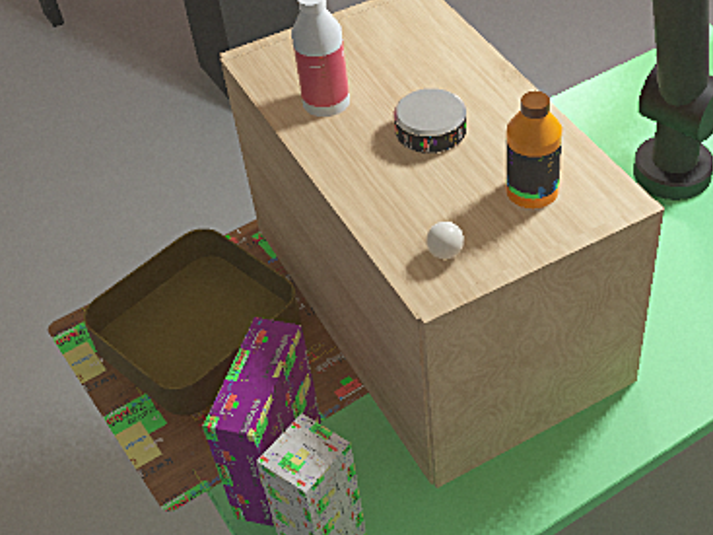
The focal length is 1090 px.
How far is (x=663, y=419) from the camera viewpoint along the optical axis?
53.88 inches

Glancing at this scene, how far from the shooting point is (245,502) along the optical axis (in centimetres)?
129.8

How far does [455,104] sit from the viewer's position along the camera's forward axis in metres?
1.276

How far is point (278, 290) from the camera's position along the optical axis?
5.097ft

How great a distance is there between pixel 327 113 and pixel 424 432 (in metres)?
0.399

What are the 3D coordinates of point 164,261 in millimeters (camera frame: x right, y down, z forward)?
(-271, -8, 1585)

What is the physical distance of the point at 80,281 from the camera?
252.9 cm

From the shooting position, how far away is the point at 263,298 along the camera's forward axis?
1568 millimetres

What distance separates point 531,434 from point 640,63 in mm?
795

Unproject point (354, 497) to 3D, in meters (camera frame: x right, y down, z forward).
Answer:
(-0.002, 0.255, 1.224)

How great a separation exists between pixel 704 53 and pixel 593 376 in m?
0.465

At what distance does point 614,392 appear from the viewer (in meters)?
1.402

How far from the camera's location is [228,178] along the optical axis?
271.9 centimetres

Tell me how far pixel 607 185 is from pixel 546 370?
0.232m

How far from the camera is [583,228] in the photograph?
46.09 inches

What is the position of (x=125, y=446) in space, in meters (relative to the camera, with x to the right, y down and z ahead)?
(-0.292, 0.227, 1.424)
